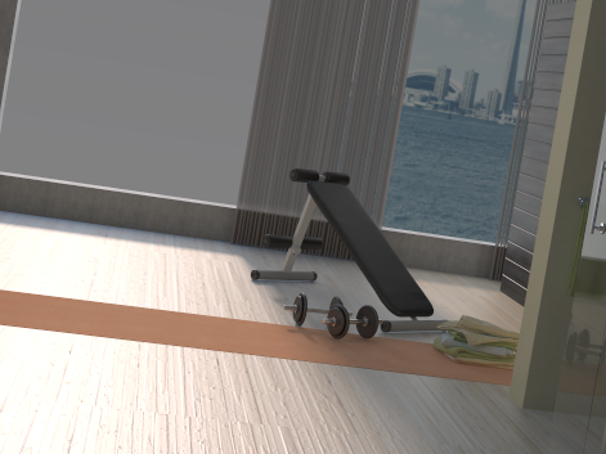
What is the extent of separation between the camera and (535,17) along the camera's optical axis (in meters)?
8.64

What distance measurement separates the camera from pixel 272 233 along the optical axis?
8638 millimetres

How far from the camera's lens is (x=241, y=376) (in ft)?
16.3

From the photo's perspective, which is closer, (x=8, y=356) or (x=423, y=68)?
(x=8, y=356)

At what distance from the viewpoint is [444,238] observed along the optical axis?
888cm

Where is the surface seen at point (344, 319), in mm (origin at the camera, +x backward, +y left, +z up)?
(-5869, -213, -467)

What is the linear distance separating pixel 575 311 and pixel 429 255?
415 cm

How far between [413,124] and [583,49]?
34193 mm

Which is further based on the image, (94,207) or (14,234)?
(94,207)

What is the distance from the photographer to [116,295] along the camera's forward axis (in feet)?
20.3

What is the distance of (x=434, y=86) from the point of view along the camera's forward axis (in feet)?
127

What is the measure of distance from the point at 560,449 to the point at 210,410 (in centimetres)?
140

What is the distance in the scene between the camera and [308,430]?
4.35 metres

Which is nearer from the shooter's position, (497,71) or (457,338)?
(457,338)

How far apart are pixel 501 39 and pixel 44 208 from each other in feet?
102

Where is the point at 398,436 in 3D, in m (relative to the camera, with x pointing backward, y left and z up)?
(-4.44, -0.37, -0.80)

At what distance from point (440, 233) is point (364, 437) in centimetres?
3471

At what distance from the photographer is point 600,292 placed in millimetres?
4512

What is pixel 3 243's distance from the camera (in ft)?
23.5

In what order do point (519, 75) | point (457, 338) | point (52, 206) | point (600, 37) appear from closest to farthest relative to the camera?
point (600, 37) < point (457, 338) < point (52, 206) < point (519, 75)

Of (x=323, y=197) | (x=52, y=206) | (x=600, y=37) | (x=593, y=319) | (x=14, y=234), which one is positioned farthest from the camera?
(x=52, y=206)

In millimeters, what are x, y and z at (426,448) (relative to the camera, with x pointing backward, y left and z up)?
(-4347, -466, -826)

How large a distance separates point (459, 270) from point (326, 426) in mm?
4669
